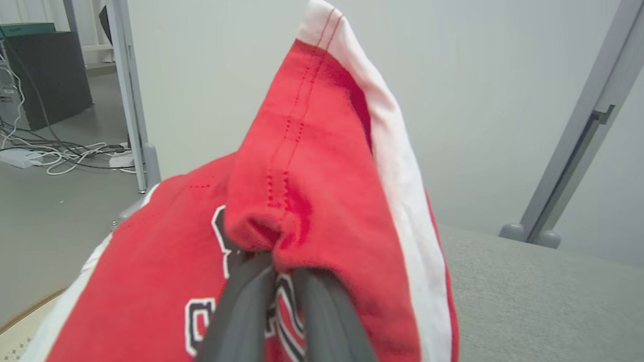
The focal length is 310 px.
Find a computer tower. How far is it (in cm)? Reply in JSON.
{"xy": [45, 63], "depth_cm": 164.4}
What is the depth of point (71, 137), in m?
1.598
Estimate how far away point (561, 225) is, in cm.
61.7
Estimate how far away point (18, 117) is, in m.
1.593
